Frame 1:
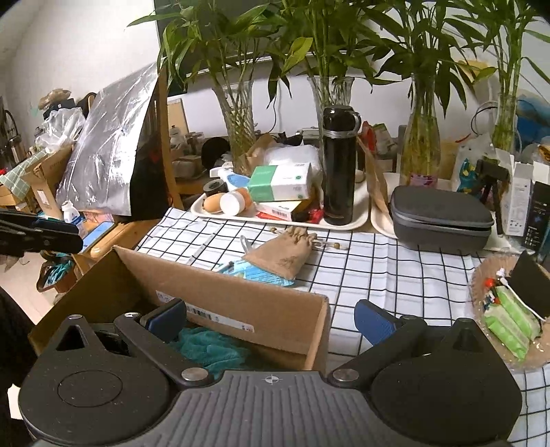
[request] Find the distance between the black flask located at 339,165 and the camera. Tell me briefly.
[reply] Roughly 46.4 cm from the viewpoint.
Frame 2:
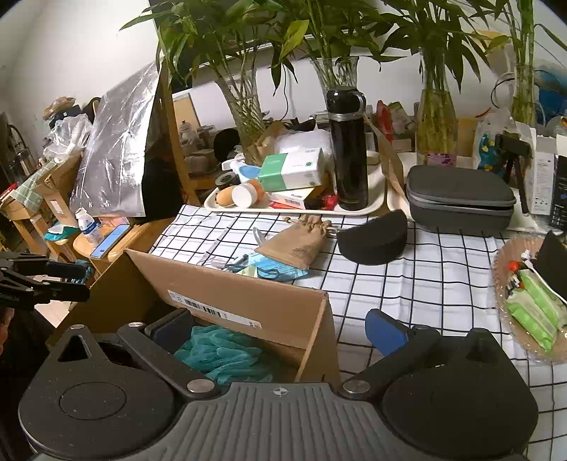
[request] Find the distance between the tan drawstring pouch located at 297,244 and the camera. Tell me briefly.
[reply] Somewhere near 44.4 cm.
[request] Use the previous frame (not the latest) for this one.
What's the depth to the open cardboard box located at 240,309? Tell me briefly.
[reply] 22.9 cm.
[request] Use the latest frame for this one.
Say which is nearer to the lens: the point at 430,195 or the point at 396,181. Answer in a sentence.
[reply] The point at 430,195 is closer.
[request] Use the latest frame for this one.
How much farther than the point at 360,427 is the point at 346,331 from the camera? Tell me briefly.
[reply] Estimated 29.7 cm.
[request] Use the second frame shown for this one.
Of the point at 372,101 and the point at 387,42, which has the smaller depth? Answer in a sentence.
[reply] The point at 387,42 is nearer the lens.
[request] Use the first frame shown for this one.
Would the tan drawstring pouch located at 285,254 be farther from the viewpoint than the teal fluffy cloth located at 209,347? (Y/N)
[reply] Y
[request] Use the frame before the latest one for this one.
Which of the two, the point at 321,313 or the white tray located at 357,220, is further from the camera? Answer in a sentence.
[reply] The white tray located at 357,220 lies farther out.
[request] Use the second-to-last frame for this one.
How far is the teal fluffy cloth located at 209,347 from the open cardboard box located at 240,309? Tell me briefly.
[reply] Close to 5.4 cm.
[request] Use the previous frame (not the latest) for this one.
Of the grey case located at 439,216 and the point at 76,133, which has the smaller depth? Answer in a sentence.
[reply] The grey case located at 439,216 is the nearer one.
